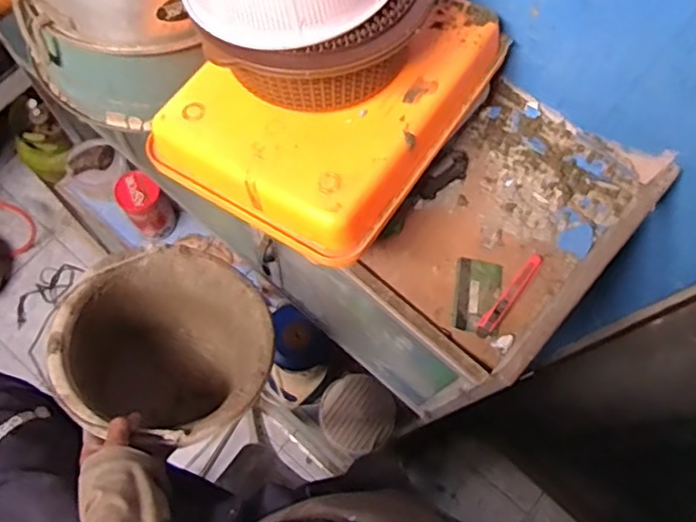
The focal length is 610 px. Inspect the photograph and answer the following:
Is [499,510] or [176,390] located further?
[499,510]

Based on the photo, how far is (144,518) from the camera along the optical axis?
0.57 metres

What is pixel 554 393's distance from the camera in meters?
1.97

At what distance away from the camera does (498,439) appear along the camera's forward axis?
2219mm

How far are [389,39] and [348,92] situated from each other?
0.215 feet

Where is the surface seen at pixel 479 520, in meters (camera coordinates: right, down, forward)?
(0.479, 0.948, 2.248)

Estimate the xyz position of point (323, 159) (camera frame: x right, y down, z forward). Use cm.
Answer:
(-2.4, -9.6, 58.4)

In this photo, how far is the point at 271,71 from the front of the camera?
550 millimetres

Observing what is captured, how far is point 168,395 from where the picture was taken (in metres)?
0.83

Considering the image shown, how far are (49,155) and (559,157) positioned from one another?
1.71 metres

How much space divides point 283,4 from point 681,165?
0.47m

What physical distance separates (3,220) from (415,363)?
2277 mm

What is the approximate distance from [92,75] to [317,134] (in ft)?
0.95

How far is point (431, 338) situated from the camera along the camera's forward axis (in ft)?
2.21

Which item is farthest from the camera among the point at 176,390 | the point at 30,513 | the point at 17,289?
the point at 17,289

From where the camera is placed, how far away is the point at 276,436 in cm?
222.0

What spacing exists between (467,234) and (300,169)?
0.24 metres

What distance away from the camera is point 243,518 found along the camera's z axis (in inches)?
24.65

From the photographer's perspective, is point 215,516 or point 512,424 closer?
point 215,516

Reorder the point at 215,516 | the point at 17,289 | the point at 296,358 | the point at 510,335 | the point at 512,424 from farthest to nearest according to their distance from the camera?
the point at 17,289 → the point at 512,424 → the point at 296,358 → the point at 510,335 → the point at 215,516

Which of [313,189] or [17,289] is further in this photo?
[17,289]

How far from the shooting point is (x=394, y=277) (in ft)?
2.29

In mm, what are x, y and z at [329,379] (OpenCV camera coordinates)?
(-44, 287, 1489)
